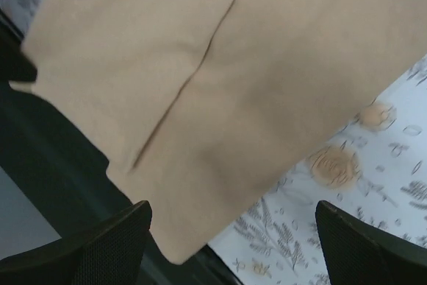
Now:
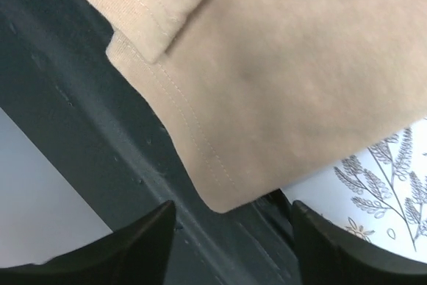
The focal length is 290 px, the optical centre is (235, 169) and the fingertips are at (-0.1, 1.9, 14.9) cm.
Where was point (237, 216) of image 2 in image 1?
[190, 270]
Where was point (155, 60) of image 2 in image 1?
[128, 172]
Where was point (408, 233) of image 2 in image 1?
[287, 264]
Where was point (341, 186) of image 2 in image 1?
[241, 238]
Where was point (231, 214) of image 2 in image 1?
[187, 269]
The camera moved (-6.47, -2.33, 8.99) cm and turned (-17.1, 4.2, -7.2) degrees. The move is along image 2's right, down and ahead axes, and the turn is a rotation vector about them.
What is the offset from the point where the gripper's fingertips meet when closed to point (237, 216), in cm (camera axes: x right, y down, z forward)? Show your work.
In image 1: (190, 270)
Lens distortion: small
Without the rotation = (190, 270) rotated by (17.1, -4.2, 7.2) degrees = (164, 173)
Parallax in x = 164 - 237 = -73 px
Pixels from centre = 164 - 235 = -71 px
Depth = (focal length * move right - pixels from centre * move ahead) / parallax = (290 * (-6.47) - (-71) * 8.99) / (-73) = (-1876.3 - (-638.29)) / (-73) = -1238.01 / (-73) = 17.0 cm
Right of the camera = (x - centre x) * depth / focal length = (237 - 235) * 17.0 / 290 = 0.1 cm
Down from the camera = (y - centre y) * depth / focal length = (216 - 169) * 17.0 / 290 = 2.8 cm
From the fingertips = (right, down, depth) - fingertips = (0.1, 2.8, 17.0) - (-0.1, 1.9, 14.9) = (0.2, 0.9, 2.1) cm
Would the fingertips close on that exact spot? no
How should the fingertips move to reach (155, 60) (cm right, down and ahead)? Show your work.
In image 1: (128, 172)
Lens distortion: small
Without the rotation = (128, 172) rotated by (17.1, -4.2, 7.2) degrees = (103, 66)
Parallax in x = 103 - 155 = -52 px
Pixels from centre = 103 - 235 = -132 px
Depth = (focal length * move right - pixels from centre * move ahead) / parallax = (290 * (-6.47) - (-132) * 8.99) / (-52) = (-1876.3 - (-1186.68)) / (-52) = -689.62 / (-52) = 13.3 cm
Right of the camera = (x - centre x) * depth / focal length = (155 - 235) * 13.3 / 290 = -3.7 cm
Down from the camera = (y - centre y) * depth / focal length = (60 - 169) * 13.3 / 290 = -5.0 cm
From the fingertips = (right, down, depth) - fingertips = (-3.7, -5.0, 13.3) - (-0.1, 1.9, 14.9) = (-3.6, -6.9, -1.6) cm
Would the fingertips close on that exact spot? no
